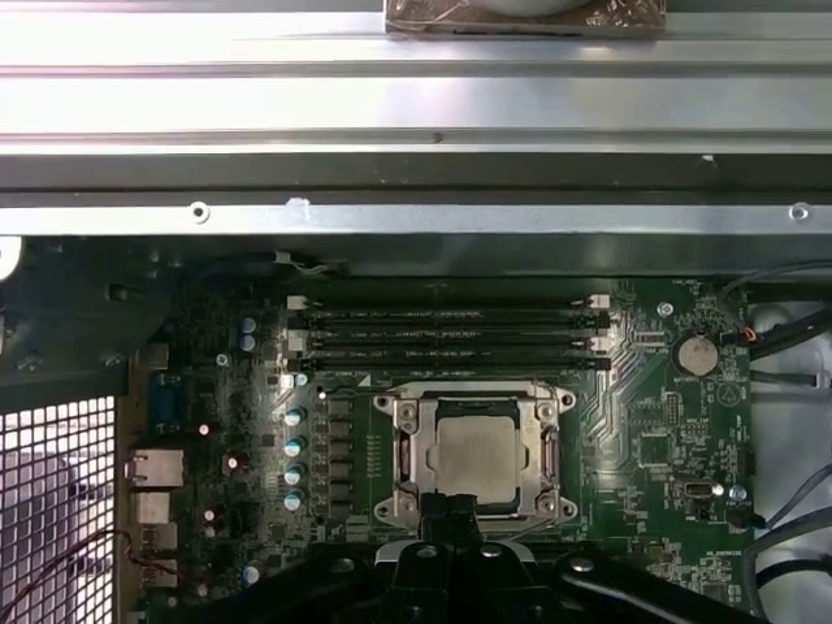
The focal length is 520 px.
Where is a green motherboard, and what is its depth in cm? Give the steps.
Position in the image: (278, 382)
Endpoints: (177, 450), (750, 435)
Size in pixels = √((750 − 177)² + (450 − 435)²) = 573 px
Physical size ≈ 28.3 cm
Distance from the camera = focal length × physical size / size in pixels = 520 × 28.3 / 573 = 25.7 cm
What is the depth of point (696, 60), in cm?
29.6
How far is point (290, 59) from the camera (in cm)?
29.5
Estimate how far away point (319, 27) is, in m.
0.296
